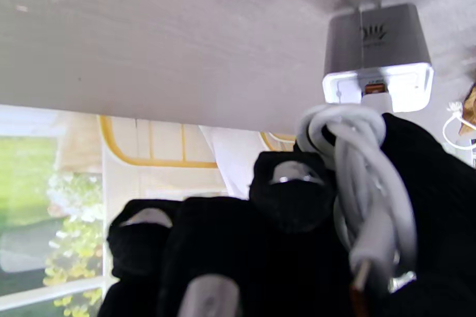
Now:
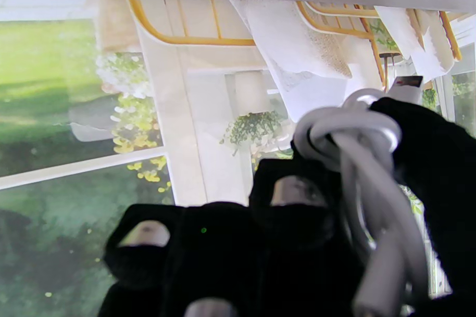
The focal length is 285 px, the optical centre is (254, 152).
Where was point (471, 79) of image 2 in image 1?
hidden
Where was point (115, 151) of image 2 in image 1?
[44, 283]
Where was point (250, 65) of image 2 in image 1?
[210, 187]
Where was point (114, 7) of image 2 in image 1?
[84, 127]
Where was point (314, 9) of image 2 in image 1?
[275, 137]
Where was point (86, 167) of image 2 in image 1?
[4, 304]
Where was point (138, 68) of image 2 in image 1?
[94, 189]
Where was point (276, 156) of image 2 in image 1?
hidden
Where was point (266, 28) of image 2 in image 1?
[230, 154]
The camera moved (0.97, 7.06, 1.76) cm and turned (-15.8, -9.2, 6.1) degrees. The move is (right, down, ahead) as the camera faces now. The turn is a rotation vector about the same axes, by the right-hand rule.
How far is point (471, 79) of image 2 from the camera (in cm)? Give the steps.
In image 1: hidden, so can't triangulate
Depth ≈ 92.8 cm
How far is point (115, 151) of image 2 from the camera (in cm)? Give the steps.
In image 1: (44, 283)
Lens distortion: small
With the camera's turn undone = (44, 283) rotated by (15.8, 9.2, -6.1) degrees = (130, 205)
Disparity in y = 205 - 151 = 54 px
Pixels from centre = 205 - 152 = 53 px
Depth = (focal length * move down - pixels from centre * move ahead) / disparity = (285 * 7.06 - 53 * 1.76) / 54 = (2012.1 - 93.28) / 54 = 1918.82 / 54 = 35.5 cm
